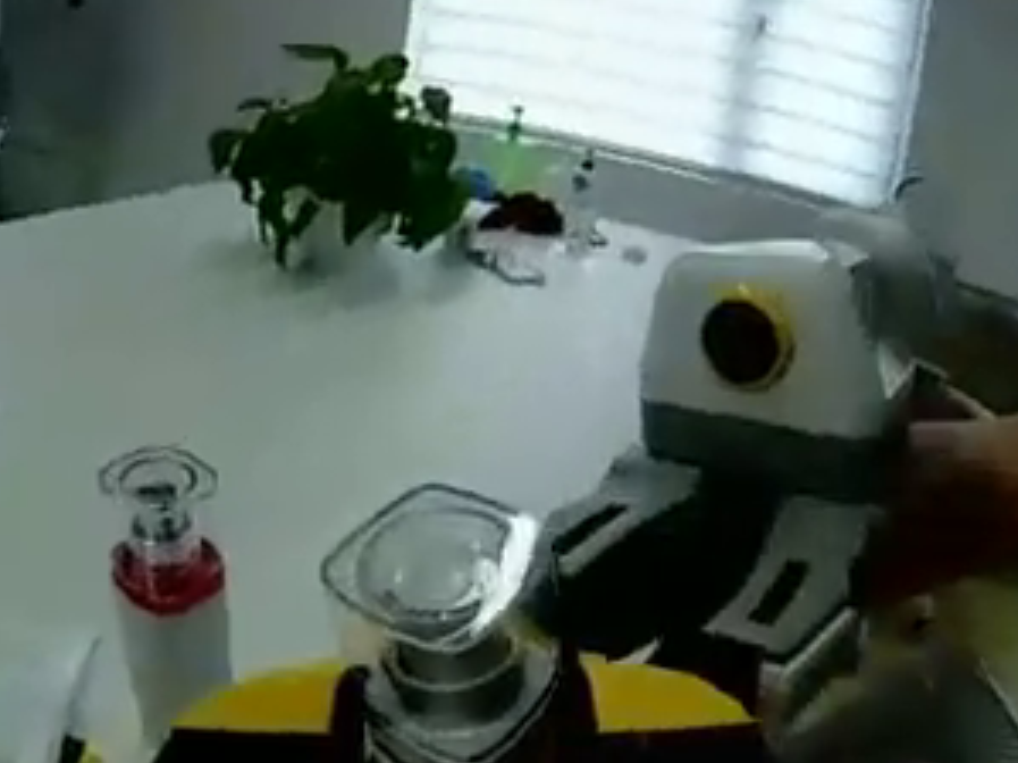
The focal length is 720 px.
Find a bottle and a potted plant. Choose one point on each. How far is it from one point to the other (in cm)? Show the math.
Bottle: pixel (165, 567), depth ≈ 24.0 cm
Potted plant: pixel (348, 165), depth ≈ 94.6 cm
Difference in the image plane ≈ 31.7 cm
Depth difference = 94.6 − 24.0 = 70.6 cm
Total distance = √(difference in the image plane² + depth difference²) = √(31.7² + 70.6²) = 77.4 cm
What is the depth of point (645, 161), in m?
2.299
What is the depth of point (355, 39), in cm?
253.1
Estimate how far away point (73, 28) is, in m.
2.862
